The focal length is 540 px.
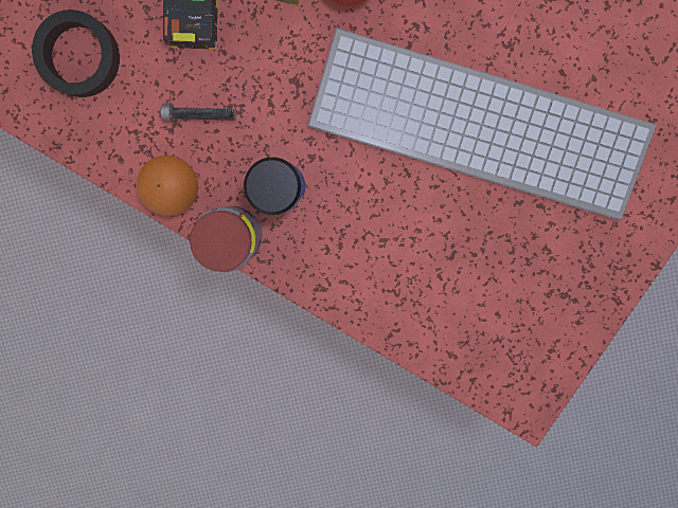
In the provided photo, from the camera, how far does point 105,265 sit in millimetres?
1453

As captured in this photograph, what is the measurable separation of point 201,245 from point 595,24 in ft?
1.892

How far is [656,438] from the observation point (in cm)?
154.2

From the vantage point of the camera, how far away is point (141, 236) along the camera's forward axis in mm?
1446

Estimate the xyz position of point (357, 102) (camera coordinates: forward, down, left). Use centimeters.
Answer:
(70.1, -19.7, -2.3)

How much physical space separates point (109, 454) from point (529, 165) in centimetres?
139.7

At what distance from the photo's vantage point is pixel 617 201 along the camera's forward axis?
2.371ft

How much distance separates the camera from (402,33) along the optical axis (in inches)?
27.85

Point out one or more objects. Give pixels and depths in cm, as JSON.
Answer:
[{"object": "can", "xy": [273, 185], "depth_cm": 60.8}, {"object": "bolt", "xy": [195, 113], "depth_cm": 69.6}, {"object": "keyboard", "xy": [480, 124], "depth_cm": 71.0}]

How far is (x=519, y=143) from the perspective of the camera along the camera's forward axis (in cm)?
71.1

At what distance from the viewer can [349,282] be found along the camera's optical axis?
74.7 centimetres

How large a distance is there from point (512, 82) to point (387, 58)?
164 mm

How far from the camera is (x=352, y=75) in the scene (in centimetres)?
69.6

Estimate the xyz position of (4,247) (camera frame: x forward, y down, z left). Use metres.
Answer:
(1.442, -0.019, 0.920)

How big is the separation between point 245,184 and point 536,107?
0.390 metres
